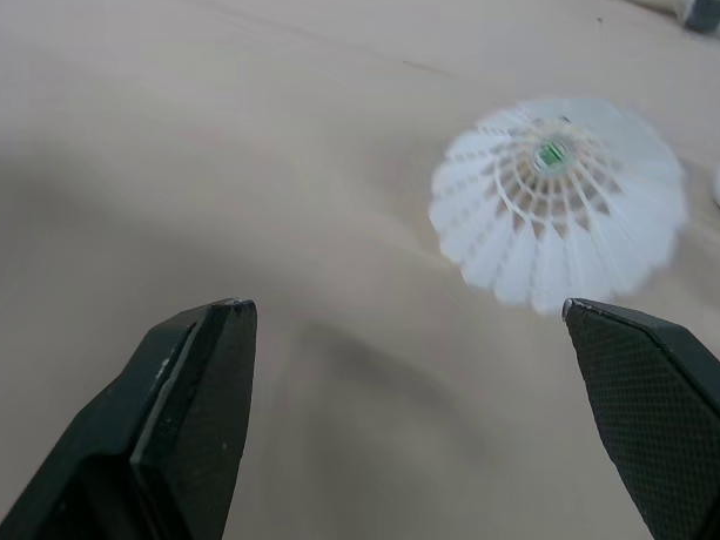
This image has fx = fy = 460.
From where this photo was taken, how far away is the surface at 471,146 in inches? Round it.

7 inches

Depth estimate for the surface at 546,132, please. Give it in inches. Round it.

6 inches

Distance of the surface at 704,41 from the lens in inches? Round it.

11 inches

Estimate how far from the lens the surface at 446,143 is. Give it in inches. Round it.

7 inches

